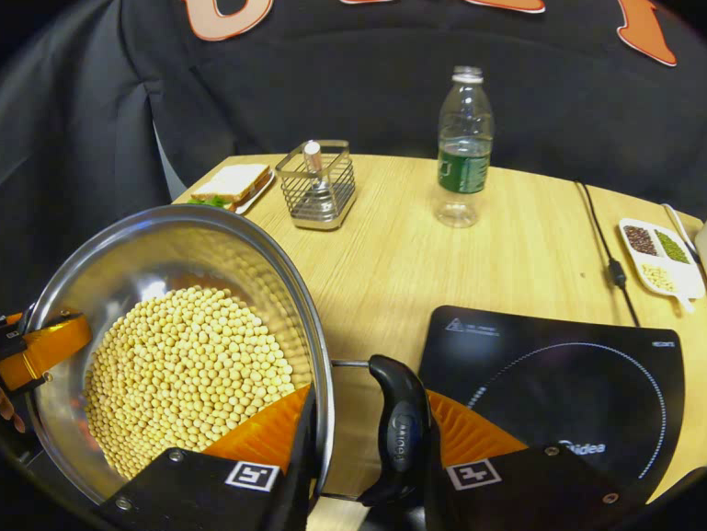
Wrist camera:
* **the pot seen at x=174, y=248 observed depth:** 19.1 cm.
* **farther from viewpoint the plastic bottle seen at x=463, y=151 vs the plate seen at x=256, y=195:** The plate.
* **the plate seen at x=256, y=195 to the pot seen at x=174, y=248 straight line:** 25.0 cm.
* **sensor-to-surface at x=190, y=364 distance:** 17.3 cm.
